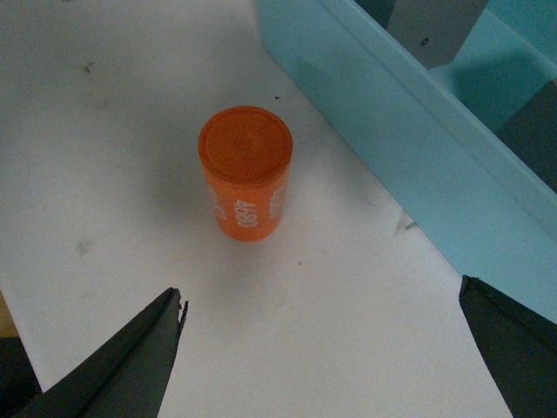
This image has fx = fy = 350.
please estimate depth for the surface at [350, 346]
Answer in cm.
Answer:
Maybe 20.8 centimetres.
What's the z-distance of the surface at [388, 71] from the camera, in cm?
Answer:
The depth is 17.9 centimetres.
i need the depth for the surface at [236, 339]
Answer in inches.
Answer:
The surface at [236, 339] sits about 8.0 inches away.
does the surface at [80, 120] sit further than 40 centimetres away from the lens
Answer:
No
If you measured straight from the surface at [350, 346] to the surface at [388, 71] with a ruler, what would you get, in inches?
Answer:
Best guess: 6.2 inches.
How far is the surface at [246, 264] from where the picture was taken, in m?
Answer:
It's roughly 0.223 metres from the lens.
